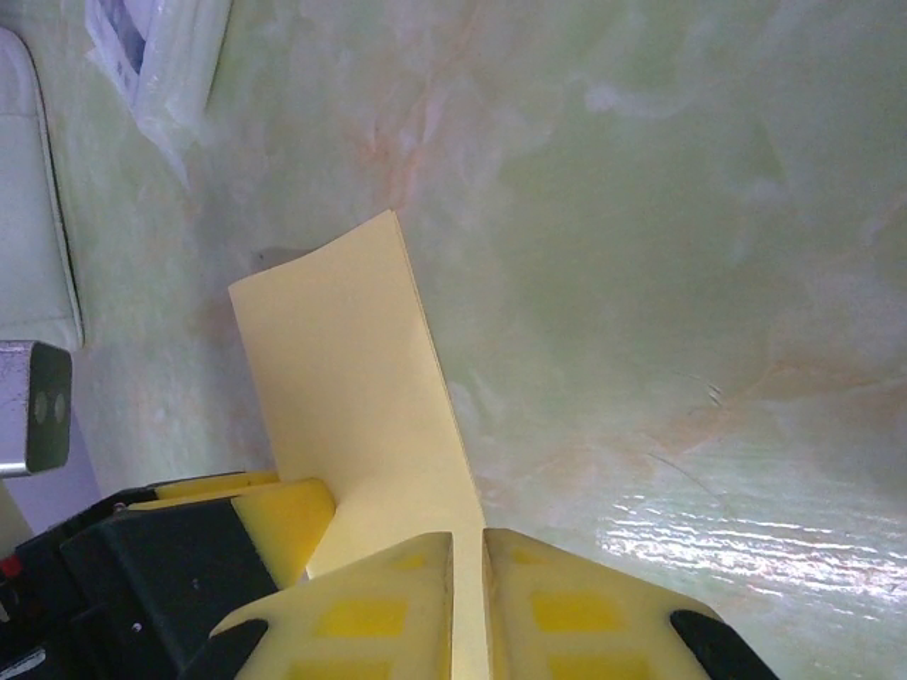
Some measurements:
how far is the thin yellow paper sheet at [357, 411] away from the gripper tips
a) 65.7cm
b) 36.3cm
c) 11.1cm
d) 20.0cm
c
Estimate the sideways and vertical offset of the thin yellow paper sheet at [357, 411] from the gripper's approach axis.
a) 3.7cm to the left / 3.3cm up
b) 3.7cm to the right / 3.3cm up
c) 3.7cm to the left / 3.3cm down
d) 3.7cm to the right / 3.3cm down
c
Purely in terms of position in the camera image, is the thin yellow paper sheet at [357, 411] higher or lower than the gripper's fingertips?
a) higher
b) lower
a
